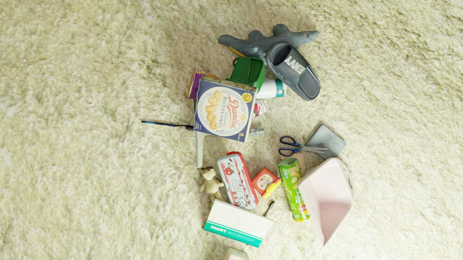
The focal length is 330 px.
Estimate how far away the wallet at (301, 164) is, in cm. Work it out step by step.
Edges: (281, 159), (304, 159)
Real size ≈ 8.2 cm
Apparent size = 304 - 281 = 23 px
Distance from the camera = focal length × real size / apparent size = 330 × 8.2 / 23 = 117.7 cm
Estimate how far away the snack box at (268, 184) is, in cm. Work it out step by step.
Edges: (280, 178), (261, 197)
Real size ≈ 9.3 cm
Apparent size = √((280 - 261)² + (197 - 178)²) = 27 px
Distance from the camera = focal length × real size / apparent size = 330 × 9.3 / 27 = 113.7 cm
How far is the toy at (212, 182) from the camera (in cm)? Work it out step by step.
Edges: (207, 166), (212, 203)
Real size ≈ 13.0 cm
Apparent size = √((212 - 207)² + (203 - 166)²) = 37 px
Distance from the camera = focal length × real size / apparent size = 330 × 13.0 / 37 = 115.9 cm
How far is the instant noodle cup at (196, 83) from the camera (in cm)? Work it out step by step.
Edges: (205, 72), (194, 99)
Real size ≈ 9.9 cm
Apparent size = √((205 - 194)² + (99 - 72)²) = 29 px
Distance from the camera = focal length × real size / apparent size = 330 × 9.9 / 29 = 112.7 cm
